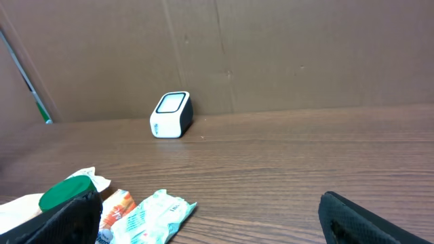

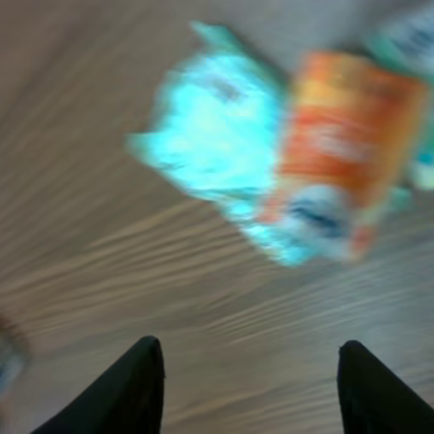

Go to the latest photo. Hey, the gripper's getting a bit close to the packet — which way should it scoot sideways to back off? left
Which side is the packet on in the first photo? left
